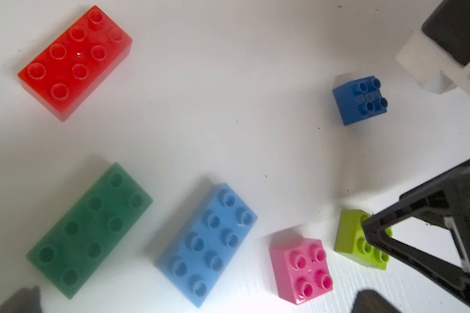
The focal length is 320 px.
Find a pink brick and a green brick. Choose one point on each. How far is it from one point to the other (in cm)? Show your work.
Pink brick: at (299, 260), depth ≈ 21.3 cm
Green brick: at (77, 244), depth ≈ 16.8 cm
Gap across the image ≈ 13.4 cm
Depth gap = 21.3 − 16.8 = 4.5 cm
Distance = √(gap across the image² + depth gap²) = √(13.4² + 4.5²) = 14.1 cm
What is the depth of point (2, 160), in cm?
18.2
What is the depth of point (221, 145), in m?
0.230
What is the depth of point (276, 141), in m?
0.246
